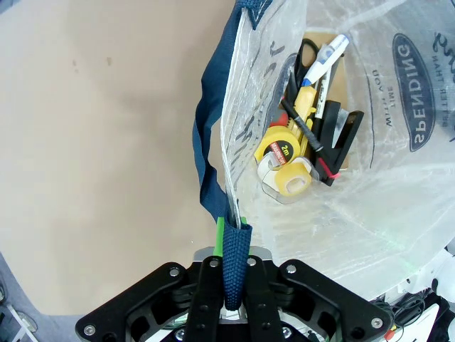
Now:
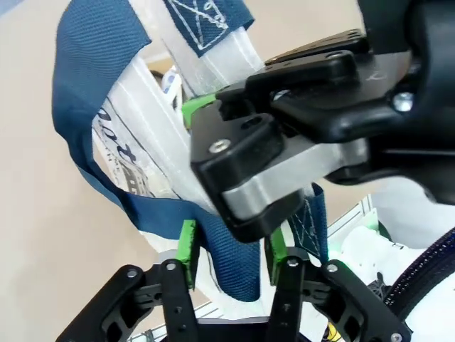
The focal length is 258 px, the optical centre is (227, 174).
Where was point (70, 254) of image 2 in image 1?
[171, 195]
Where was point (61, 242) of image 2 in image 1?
[166, 181]
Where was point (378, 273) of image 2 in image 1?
[434, 279]
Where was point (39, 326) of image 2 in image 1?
[106, 267]
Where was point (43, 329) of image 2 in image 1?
[109, 271]
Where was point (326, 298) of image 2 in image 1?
on the gripper
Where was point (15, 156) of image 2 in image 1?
[134, 83]
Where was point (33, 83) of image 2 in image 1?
[167, 14]
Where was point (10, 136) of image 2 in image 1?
[131, 62]
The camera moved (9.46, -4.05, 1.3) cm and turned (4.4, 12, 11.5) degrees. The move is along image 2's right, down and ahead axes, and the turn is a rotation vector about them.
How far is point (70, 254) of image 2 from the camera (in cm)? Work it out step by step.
In image 1: (171, 195)
Lens distortion: too large to triangulate
Depth by eye ~ 33.0 cm
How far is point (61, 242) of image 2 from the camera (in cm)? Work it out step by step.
In image 1: (166, 181)
Lens distortion: too large to triangulate
Depth by eye ~ 32.4 cm
